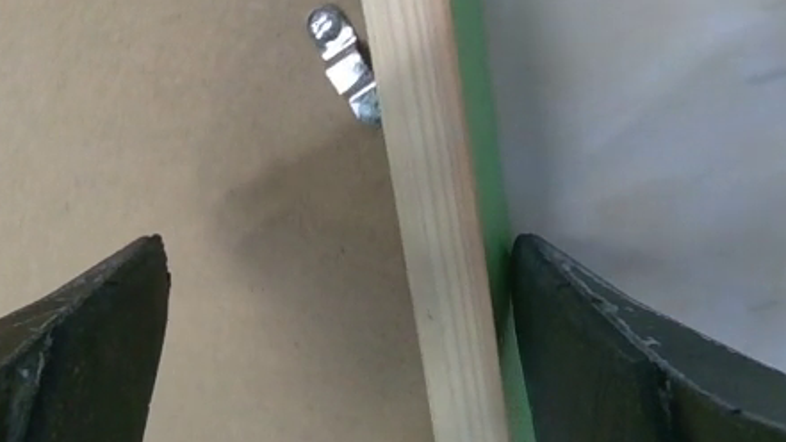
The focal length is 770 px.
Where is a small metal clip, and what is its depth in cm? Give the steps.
Location: (344, 52)
Endpoints: (323, 5), (372, 124)
Apparent size = √((372 − 323)² + (124 − 5)²) = 129 px
Actual size ≈ 2.3 cm
Distance from the camera = focal length × actual size ÷ apparent size = 770 × 2.3 ÷ 129 = 13.7 cm
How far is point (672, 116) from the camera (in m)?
0.125
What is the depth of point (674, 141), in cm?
12.6
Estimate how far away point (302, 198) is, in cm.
15.4
